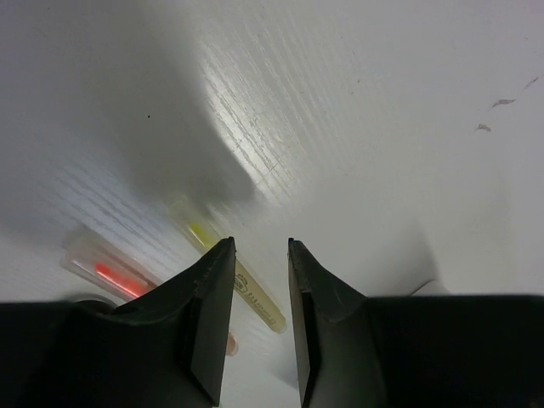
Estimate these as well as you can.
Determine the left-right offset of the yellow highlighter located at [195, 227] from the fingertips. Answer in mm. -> 31 mm left, more or less.
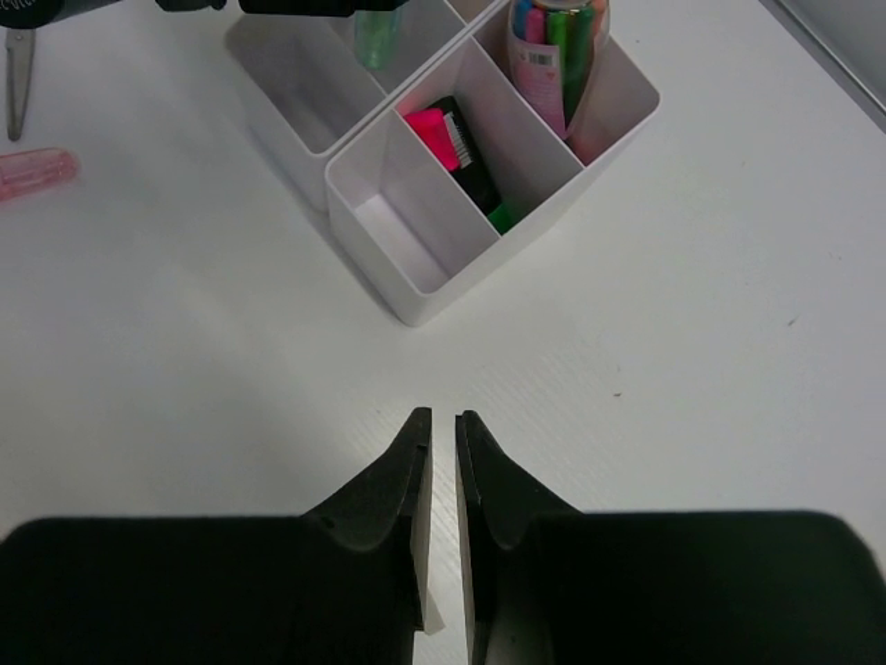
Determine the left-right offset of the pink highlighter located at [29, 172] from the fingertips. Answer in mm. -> 255 mm left, more or less.
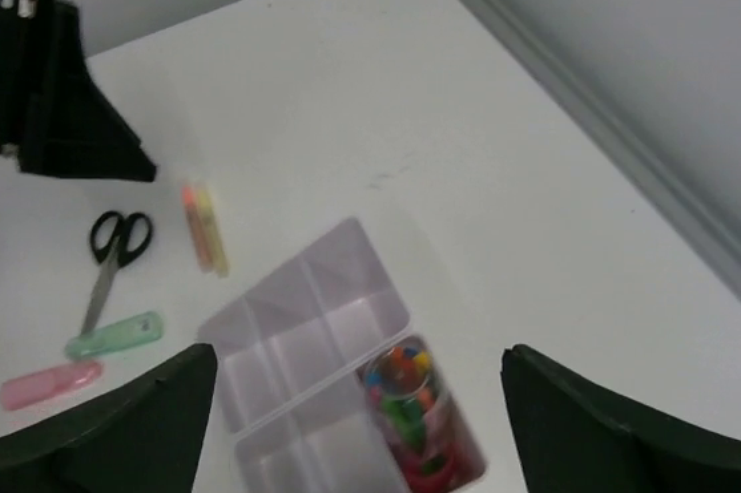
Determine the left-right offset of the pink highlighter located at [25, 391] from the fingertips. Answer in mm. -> 295 mm left, more or less.
